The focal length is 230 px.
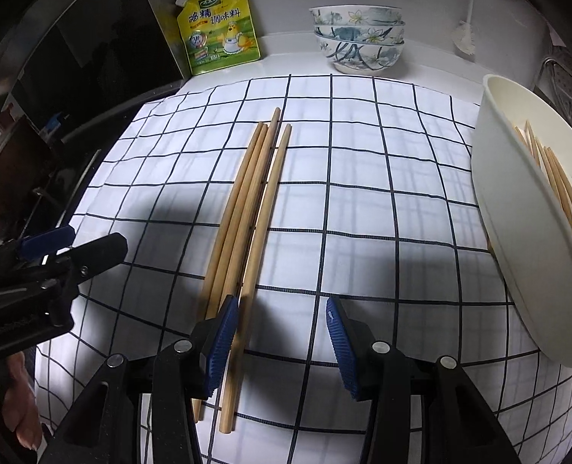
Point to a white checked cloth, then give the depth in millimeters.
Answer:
(376,218), 147 millimeters

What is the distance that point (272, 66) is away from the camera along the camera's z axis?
293 mm

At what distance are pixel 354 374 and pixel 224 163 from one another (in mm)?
180

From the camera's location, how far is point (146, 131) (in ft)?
0.779

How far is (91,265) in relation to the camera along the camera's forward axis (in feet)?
0.286

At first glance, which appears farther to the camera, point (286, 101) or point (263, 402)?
point (286, 101)

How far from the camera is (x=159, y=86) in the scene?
1.038 feet

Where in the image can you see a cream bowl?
[516,233]

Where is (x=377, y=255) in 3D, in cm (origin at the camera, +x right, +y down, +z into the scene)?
(5.6, 1.4, 13.5)

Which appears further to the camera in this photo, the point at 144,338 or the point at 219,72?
the point at 219,72

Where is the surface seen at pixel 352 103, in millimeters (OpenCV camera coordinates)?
(68, -131, 206)

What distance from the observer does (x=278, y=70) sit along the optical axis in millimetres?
282

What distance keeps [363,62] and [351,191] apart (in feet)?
0.622

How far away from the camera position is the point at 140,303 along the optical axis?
138mm

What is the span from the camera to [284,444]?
8.7cm

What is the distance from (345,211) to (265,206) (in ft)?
0.176

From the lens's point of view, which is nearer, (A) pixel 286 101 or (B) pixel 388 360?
(B) pixel 388 360

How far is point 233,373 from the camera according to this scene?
0.361 feet

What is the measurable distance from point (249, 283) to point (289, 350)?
45 millimetres
